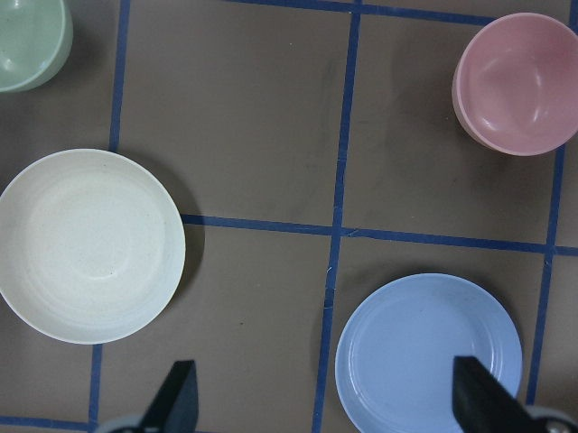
<question>How should I move, left or right, to get my gripper in line with the blue plate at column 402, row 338?</question>
<answer>From what I can see, right.</answer>
<question>Would the gripper still be short of the blue plate after advancing 17cm in the direction it points? Return a boolean.</question>
<answer>True</answer>
